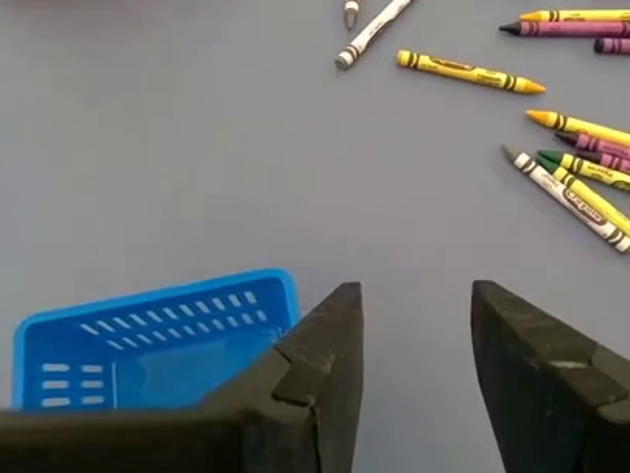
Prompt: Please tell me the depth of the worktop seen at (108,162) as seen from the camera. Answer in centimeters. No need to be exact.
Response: Approximately 30 centimeters.

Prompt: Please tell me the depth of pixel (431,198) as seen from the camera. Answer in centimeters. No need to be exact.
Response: Approximately 28 centimeters.

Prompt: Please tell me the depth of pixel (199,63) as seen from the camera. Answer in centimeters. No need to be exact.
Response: Approximately 32 centimeters.

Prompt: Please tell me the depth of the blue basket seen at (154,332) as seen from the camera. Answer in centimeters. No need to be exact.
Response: Approximately 24 centimeters.

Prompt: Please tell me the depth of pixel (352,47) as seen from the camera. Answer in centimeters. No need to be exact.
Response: Approximately 31 centimeters.

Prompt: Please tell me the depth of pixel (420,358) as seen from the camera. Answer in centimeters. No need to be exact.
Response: Approximately 25 centimeters.

